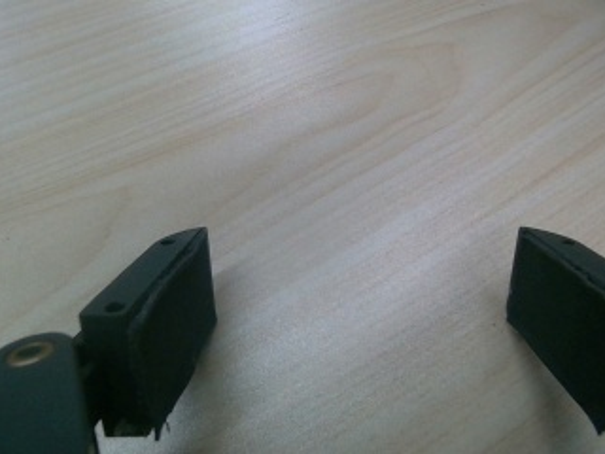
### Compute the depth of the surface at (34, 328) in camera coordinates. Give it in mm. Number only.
108

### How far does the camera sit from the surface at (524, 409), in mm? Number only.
93

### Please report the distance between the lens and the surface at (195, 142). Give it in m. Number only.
0.136

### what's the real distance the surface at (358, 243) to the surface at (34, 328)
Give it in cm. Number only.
8.8

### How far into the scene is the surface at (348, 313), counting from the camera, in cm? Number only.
10.6

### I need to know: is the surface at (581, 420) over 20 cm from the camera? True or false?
False.

